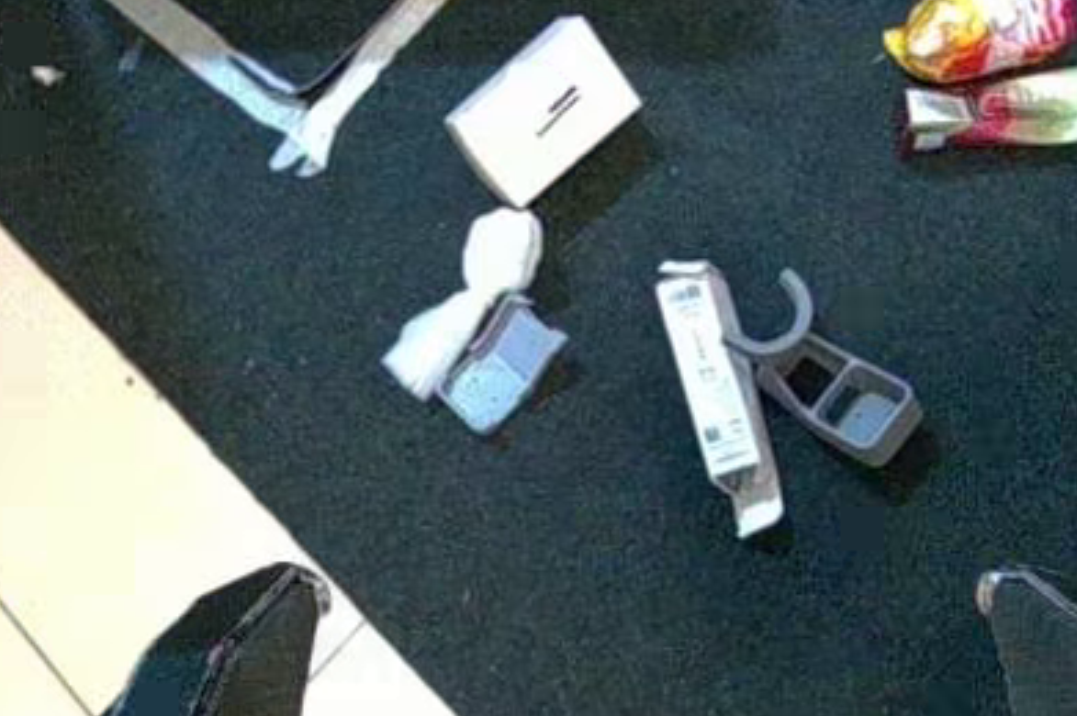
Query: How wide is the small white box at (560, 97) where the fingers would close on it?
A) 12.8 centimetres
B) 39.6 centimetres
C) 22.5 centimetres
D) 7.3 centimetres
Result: D) 7.3 centimetres
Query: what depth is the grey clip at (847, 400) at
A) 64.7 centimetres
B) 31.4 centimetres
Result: A) 64.7 centimetres
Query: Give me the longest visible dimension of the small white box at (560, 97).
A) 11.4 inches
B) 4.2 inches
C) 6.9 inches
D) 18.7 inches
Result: B) 4.2 inches
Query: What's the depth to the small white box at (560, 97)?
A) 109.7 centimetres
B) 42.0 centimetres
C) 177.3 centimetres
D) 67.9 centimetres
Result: D) 67.9 centimetres
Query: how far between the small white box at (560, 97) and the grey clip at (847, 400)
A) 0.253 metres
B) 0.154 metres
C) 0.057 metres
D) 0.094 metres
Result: A) 0.253 metres
